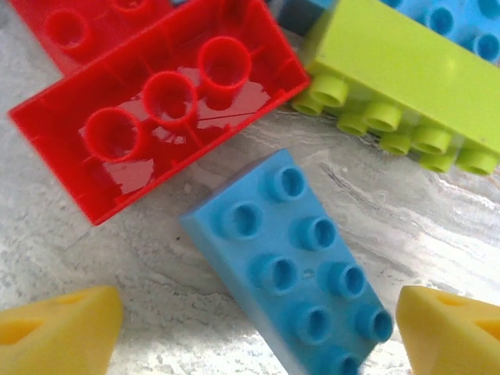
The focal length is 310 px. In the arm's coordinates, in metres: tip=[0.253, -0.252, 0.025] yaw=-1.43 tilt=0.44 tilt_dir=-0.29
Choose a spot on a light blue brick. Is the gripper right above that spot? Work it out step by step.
Light blue brick: at (293, 262)
Going straight down, the gripper lands at: (258, 303)
Offset right in the image: about 0.005 m
Offset up in the image: about 0.017 m
Image right, in the arm's axes = (cos(yaw), sin(yaw)) = (cos(-1.43), sin(-1.43)) = (0.140, -0.990)
Image up, in the arm's axes = (-sin(yaw), cos(yaw)) = (0.990, 0.140)
Move = offset right * image right + offset up * image up = 0.005 * (0.140, -0.990) + 0.017 * (0.990, 0.140) = (0.018, -0.003) m
New position = tip + move = (0.253, -0.252) + (0.018, -0.003) = (0.271, -0.255) m
Distance to move = sqrt(0.018^2 + (-0.003)^2) = 0.018 m
Lined up (within 0.02 m)? 0.018 < 0.02, so yes
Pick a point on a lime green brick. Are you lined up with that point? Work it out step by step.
Lime green brick: at (398, 78)
Going straight down, the gripper lands at: (258, 303)
Offset right in the image: about 0.031 m
Offset up in the image: about 0.061 m
Image right, in the arm's axes = (cos(yaw), sin(yaw)) = (cos(-1.43), sin(-1.43)) = (0.140, -0.990)
Image up, in the arm's axes = (-sin(yaw), cos(yaw)) = (0.990, 0.140)
Move = offset right * image right + offset up * image up = 0.031 * (0.140, -0.990) + 0.061 * (0.990, 0.140) = (0.065, -0.022) m
New position = tip + move = (0.253, -0.252) + (0.065, -0.022) = (0.318, -0.274) m
Distance to move = sqrt(0.065^2 + (-0.022)^2) = 0.069 m
Lined up (within 0.02 m)? 0.069 >= 0.02, so no
